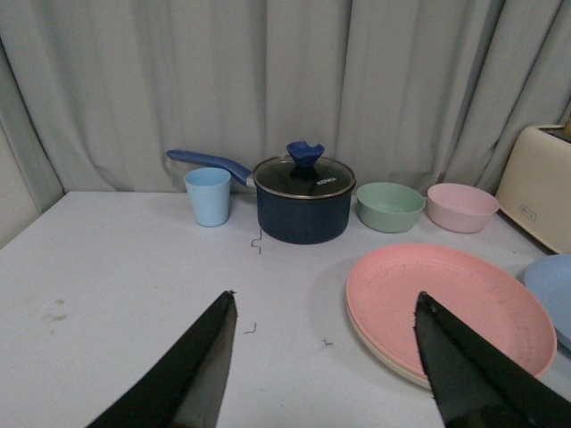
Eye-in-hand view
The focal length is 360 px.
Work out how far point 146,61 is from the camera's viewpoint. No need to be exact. approximately 22 in
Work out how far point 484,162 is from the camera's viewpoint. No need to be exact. approximately 27 in
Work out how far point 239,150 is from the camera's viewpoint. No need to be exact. approximately 25 in
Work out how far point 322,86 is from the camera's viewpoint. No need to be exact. approximately 23 in
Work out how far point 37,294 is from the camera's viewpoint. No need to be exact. approximately 18 in
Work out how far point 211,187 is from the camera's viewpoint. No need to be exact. approximately 22 in
